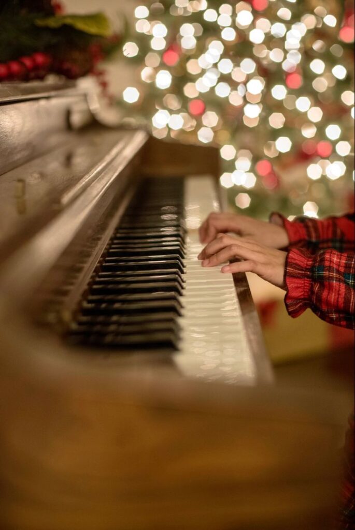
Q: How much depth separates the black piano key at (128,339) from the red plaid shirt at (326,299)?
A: The additional distance from the camera to the red plaid shirt at (326,299), beyond the black piano key at (128,339), is 172 mm.
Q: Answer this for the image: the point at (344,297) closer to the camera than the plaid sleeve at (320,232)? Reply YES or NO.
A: YES
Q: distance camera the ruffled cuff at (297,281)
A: The depth at the ruffled cuff at (297,281) is 936 mm.
